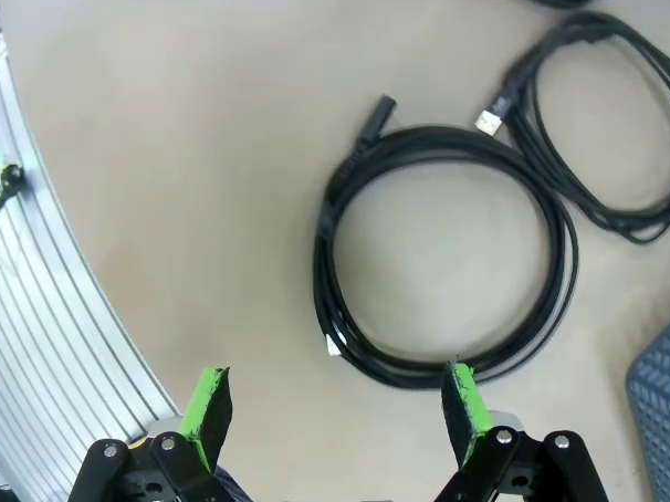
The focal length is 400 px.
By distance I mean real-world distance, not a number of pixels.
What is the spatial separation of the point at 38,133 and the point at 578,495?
15.58 inches

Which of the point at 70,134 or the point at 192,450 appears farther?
the point at 70,134

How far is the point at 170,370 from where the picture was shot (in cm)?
26.5

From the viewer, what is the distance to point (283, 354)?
0.849 ft

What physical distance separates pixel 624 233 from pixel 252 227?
0.261 meters

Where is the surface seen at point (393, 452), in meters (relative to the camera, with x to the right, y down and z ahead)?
(0.041, 0.144, 0.259)

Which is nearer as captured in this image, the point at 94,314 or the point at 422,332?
the point at 422,332

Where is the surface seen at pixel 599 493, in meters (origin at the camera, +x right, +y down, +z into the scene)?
(0.060, 0.055, 0.064)

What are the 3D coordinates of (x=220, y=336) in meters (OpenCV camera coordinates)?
(-0.078, 0.058, 0.261)

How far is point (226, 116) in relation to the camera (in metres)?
0.252

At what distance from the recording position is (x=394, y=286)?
252 millimetres

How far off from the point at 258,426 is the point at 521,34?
33.9cm

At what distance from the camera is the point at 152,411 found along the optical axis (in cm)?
42.1

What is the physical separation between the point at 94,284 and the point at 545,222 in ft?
1.519

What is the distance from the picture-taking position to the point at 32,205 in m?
0.414

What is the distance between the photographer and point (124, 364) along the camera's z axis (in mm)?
419

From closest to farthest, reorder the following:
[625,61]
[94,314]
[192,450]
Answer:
[192,450] → [625,61] → [94,314]

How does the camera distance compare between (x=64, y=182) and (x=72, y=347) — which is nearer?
(x=64, y=182)

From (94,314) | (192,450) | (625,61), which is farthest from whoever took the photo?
(94,314)

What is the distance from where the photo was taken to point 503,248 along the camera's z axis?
0.246 m

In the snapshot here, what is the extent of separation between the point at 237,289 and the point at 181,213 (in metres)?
0.064

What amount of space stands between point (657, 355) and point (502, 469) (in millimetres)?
250

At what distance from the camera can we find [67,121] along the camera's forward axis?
260 mm
